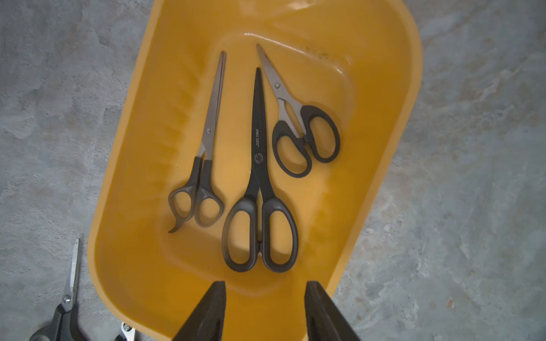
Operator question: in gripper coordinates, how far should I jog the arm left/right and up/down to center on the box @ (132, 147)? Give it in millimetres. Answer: The gripper should go 96 mm to the left and 46 mm up.
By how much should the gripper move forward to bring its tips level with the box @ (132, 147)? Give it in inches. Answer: 2.7 in.
